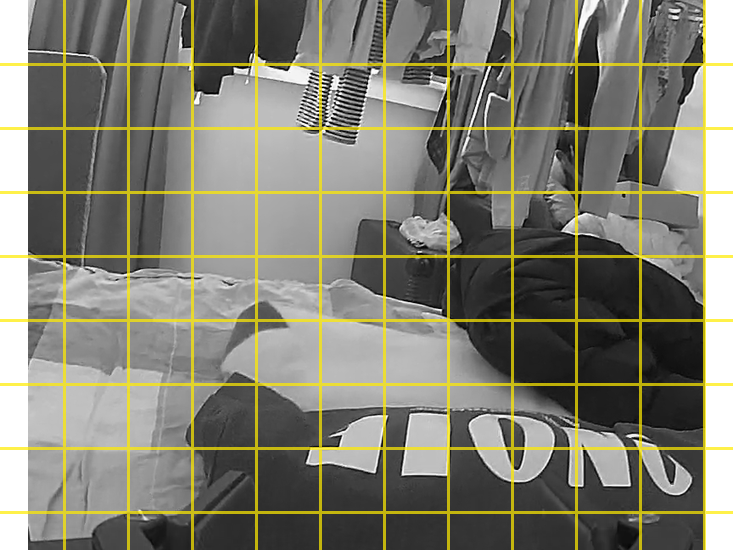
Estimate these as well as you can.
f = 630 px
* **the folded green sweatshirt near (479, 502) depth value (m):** 0.4
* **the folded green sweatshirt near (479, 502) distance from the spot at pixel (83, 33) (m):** 2.3
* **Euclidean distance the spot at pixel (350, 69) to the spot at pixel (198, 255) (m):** 1.1
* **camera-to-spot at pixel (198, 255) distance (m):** 2.6
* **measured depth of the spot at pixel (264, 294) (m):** 1.0
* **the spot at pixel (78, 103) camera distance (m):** 1.5
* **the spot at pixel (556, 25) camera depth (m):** 1.7
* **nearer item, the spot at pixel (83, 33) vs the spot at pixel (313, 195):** spot at pixel (83, 33)
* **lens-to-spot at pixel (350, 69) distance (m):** 2.0
